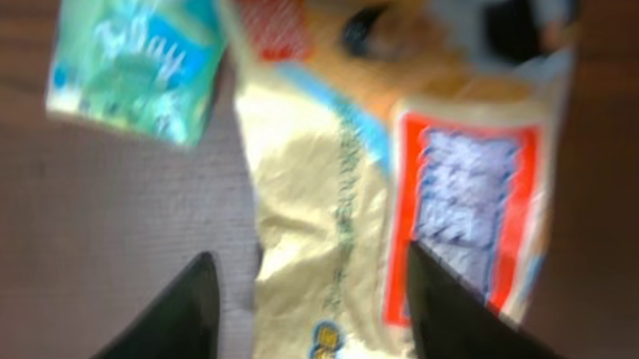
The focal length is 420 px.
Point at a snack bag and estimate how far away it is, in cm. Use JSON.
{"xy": [141, 34], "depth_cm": 12.4}
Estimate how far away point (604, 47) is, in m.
0.17
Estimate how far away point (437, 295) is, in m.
0.07
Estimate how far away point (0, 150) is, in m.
0.17
